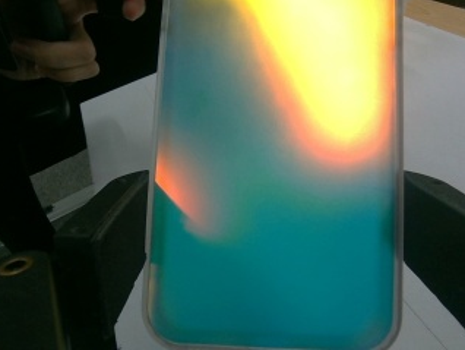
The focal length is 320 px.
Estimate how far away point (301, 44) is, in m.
0.083
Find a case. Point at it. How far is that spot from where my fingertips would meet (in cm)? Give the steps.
Where the fingertips would meet: at (267, 192), depth ~ 11.2 cm
Case: at (277, 180), depth ~ 8.0 cm
Forward = object depth - fingertip depth = 8.0 - 11.2 = -3.2 cm
Right of the fingertips ~ 0.0 cm
Down from the fingertips ~ -0.5 cm
Total distance = sqrt(forward**2 + right**2 + down**2) = sqrt((-3.2)**2 + 0.0**2 + (-0.5)**2) = 3.2 cm
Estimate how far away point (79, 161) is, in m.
1.734
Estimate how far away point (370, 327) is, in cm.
8.0
